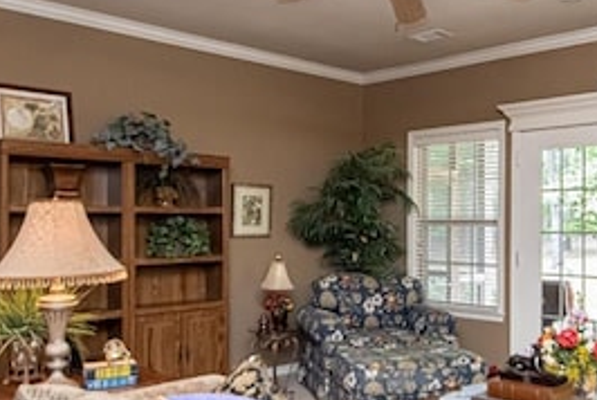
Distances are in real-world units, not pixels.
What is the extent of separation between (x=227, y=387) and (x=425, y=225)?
3.53m

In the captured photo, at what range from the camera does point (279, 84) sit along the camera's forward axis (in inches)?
235

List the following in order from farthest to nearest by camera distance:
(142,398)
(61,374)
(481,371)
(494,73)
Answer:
1. (494,73)
2. (481,371)
3. (61,374)
4. (142,398)

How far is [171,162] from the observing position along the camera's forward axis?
493cm

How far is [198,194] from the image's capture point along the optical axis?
215 inches

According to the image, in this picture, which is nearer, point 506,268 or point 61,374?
point 61,374

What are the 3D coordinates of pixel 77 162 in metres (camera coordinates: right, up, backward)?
(-1.38, 0.23, -4.73)

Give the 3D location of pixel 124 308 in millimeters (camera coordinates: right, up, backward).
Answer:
(-1070, -692, -4617)

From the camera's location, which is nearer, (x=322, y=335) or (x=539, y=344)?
(x=539, y=344)

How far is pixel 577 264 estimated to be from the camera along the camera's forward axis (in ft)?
15.7

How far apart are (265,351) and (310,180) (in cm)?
149

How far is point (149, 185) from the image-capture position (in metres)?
5.19

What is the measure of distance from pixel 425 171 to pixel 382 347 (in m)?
1.91

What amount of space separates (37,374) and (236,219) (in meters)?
2.50

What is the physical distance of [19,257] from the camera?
9.46ft

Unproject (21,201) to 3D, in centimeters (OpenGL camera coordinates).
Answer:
(-168, -1, -464)

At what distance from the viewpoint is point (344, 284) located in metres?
5.25

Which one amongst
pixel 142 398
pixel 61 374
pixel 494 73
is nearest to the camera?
pixel 142 398

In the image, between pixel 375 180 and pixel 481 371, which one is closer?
pixel 481 371

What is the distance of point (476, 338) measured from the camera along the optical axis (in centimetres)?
548

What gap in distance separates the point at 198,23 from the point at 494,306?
120 inches

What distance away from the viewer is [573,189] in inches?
191

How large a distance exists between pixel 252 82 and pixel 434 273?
7.17ft
